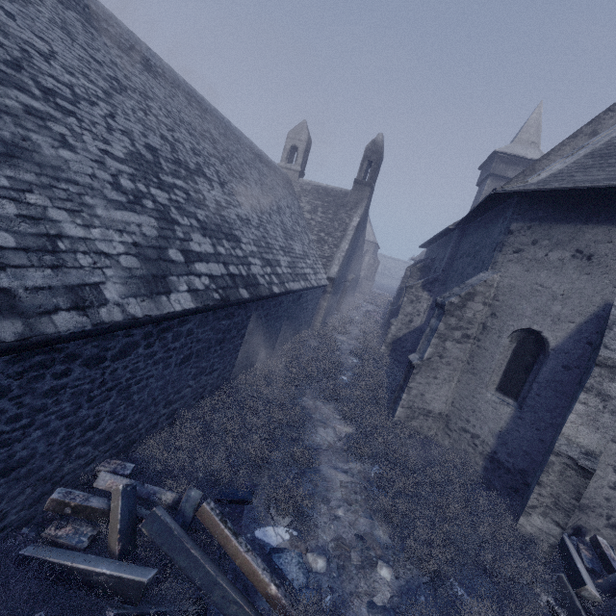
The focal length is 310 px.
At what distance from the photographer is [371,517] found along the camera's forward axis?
5684mm

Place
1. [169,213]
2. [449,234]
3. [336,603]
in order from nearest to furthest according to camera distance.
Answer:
[336,603] < [169,213] < [449,234]

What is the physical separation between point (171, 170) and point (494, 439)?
10.3m

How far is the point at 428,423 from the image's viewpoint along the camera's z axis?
9094mm

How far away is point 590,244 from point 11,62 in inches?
436

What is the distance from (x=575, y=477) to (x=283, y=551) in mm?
5246

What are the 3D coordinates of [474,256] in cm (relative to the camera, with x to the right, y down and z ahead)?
(585, -181, 1084)

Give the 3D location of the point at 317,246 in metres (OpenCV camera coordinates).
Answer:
(0.55, -3.70, 18.64)

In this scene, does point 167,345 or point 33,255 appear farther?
point 167,345

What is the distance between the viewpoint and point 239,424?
688cm

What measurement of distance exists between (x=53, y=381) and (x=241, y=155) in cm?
1301

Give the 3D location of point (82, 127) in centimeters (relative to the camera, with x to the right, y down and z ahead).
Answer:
(-387, -310, 529)

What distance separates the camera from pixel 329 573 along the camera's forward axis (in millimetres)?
4473

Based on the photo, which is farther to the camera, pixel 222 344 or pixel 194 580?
pixel 222 344

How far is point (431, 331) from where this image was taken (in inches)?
345

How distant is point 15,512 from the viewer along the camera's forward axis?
3.61 meters

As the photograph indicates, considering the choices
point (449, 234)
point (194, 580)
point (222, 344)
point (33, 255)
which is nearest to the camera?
point (33, 255)

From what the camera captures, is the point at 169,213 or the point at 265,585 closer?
the point at 265,585

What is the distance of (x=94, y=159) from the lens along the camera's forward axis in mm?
5121

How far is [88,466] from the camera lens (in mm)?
4461

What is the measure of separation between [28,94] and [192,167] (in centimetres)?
398

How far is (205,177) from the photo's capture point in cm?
887

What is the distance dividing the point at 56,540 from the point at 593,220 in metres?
10.7
